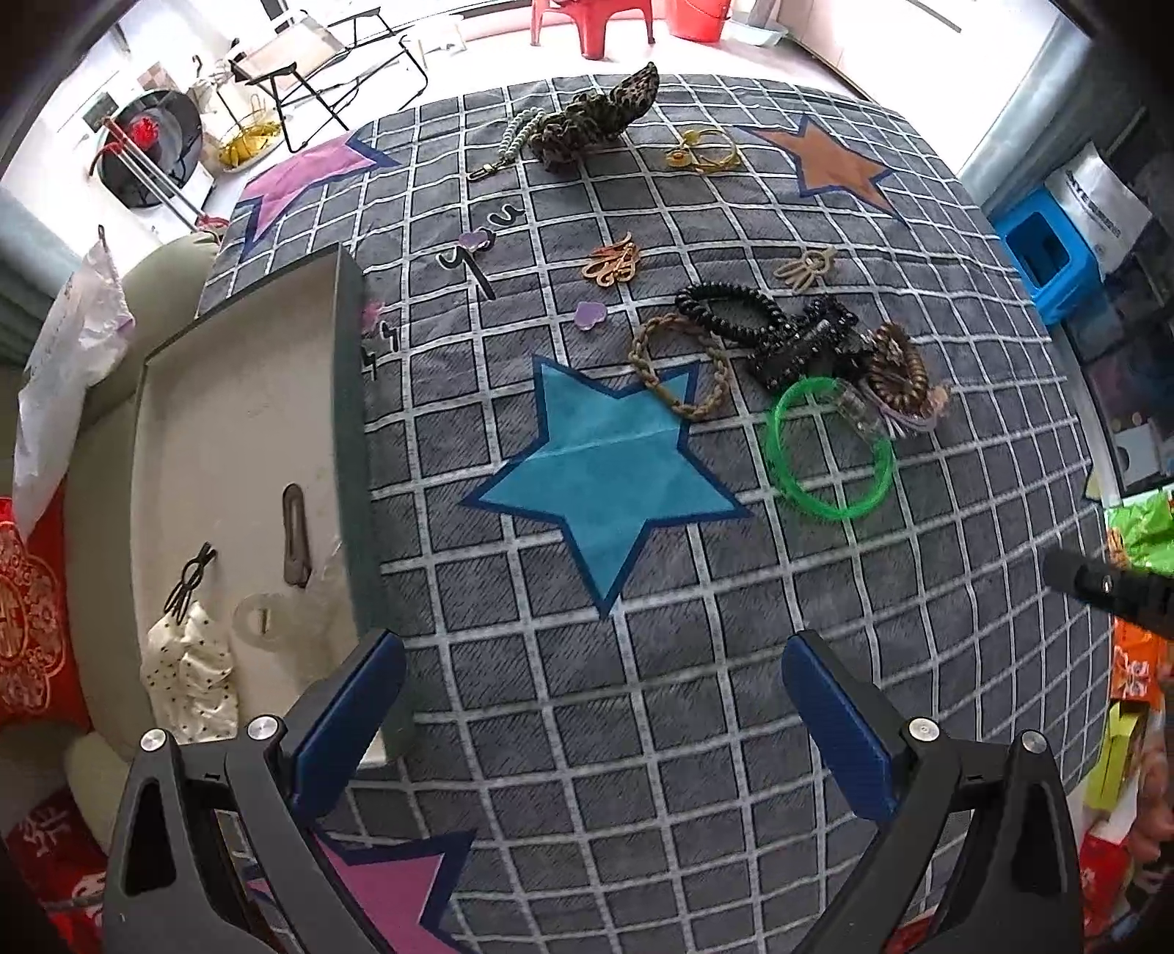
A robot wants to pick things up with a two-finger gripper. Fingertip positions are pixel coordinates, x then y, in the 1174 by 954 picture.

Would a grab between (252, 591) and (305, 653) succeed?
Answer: Yes

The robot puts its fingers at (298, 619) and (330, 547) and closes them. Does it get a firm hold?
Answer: No

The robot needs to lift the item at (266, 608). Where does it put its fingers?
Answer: [[271, 577], [282, 668]]

